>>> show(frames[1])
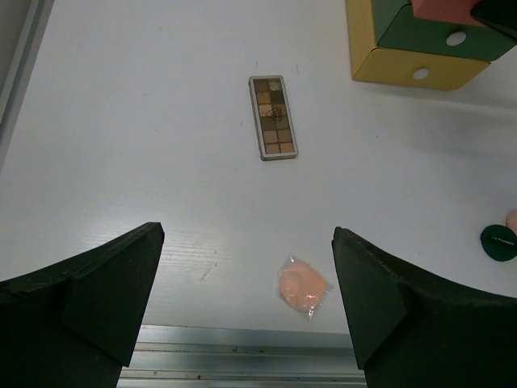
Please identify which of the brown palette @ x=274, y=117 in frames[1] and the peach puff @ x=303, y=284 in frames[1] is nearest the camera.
peach puff
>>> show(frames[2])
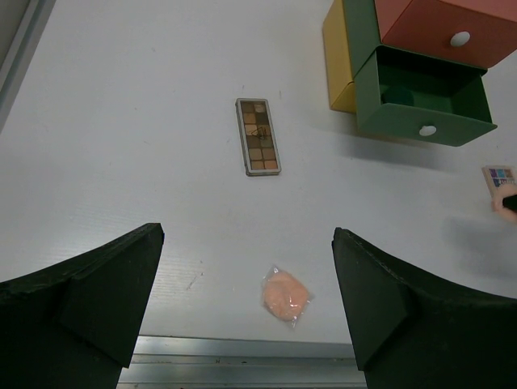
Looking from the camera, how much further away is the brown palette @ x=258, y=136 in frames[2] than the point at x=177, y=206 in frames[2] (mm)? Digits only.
64
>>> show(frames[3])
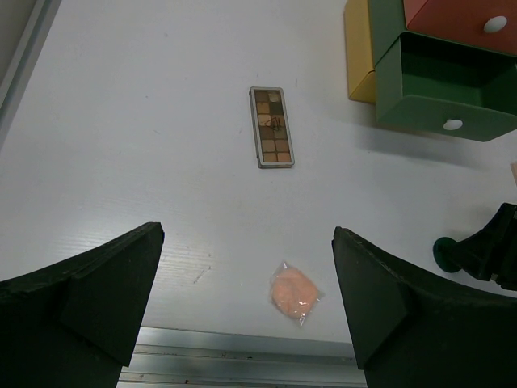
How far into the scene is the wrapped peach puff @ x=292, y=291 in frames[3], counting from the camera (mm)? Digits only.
396
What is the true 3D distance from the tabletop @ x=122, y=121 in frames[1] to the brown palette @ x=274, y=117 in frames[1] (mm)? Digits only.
208
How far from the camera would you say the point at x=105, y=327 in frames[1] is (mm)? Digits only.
98
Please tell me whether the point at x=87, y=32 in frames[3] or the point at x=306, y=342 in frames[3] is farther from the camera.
point at x=87, y=32 in frames[3]
